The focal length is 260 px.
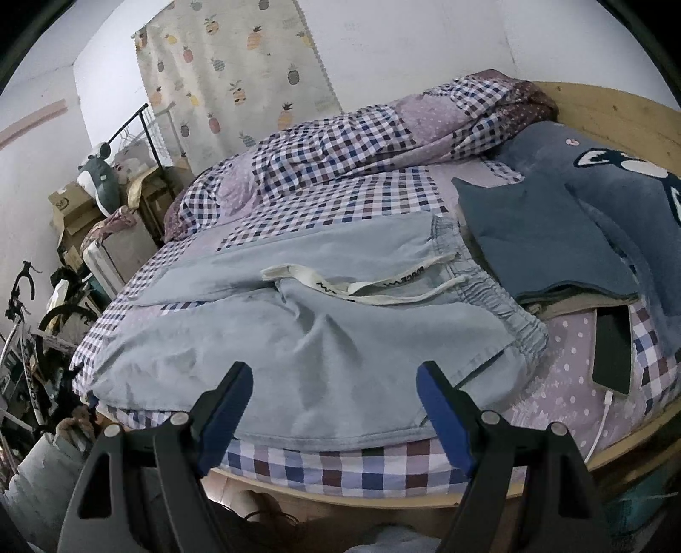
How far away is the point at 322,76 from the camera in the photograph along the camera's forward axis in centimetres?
104.4

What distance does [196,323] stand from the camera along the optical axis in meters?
0.461

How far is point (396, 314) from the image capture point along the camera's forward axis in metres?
0.320

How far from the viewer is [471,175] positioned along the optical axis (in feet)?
2.417

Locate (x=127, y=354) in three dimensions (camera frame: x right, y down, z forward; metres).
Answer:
(-0.510, 0.143, 0.478)

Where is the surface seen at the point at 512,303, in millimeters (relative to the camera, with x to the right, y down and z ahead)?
(211, 8, 265)

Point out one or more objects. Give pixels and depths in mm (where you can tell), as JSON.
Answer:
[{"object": "bunched checked quilt", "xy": [362, 141], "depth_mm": 851}, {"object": "bicycle", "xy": [21, 326]}, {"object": "phone", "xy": [613, 353]}, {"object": "dark plush cushion", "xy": [630, 192]}, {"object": "folded dark blue garment", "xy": [541, 243], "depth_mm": 322}, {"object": "checked bedsheet", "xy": [332, 468], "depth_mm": 251}]

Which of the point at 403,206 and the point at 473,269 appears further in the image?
the point at 403,206

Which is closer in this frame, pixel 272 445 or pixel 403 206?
pixel 272 445

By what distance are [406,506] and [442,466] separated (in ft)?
0.264

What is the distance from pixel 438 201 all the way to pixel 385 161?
36.9 centimetres

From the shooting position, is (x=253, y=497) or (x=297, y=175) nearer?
(x=253, y=497)

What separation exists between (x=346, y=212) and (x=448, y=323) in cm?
49.4

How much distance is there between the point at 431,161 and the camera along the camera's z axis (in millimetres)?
860

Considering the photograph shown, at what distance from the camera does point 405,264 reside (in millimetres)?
399

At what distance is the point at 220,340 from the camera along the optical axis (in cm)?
39.3

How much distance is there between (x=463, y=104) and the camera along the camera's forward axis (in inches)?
27.55

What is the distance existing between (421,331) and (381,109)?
3.313ft
